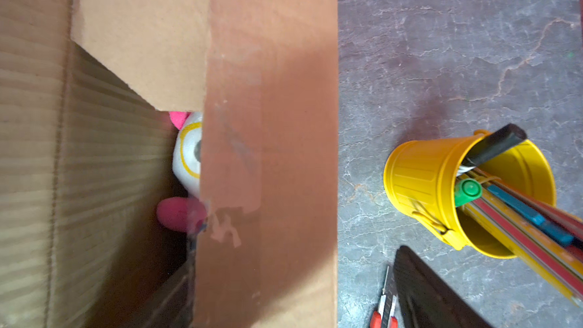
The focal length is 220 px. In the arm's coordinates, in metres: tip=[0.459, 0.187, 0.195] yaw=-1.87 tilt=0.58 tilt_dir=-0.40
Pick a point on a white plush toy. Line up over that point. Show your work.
White plush toy: at (188, 154)
Where the gripper would land: (298, 259)
Error right in the picture: about -0.086 m
Error up in the picture: about 0.046 m
Picture right, in the arm's axes = (cos(yaw), sin(yaw)) = (cos(-1.87), sin(-1.87)) = (-0.295, -0.956)
Picture up, in the arm's axes = (-sin(yaw), cos(yaw)) = (0.956, -0.295)
Move = error right * picture right + error up * picture up = -0.086 * (-0.295, -0.956) + 0.046 * (0.956, -0.295) = (0.069, 0.069) m
Target = tip + move = (0.459, 0.187) + (0.069, 0.069) = (0.528, 0.256) m
Distance to move = sqrt(0.069^2 + 0.069^2) = 0.098 m
Already lined up (within 0.02 m)? 0.098 >= 0.02, so no
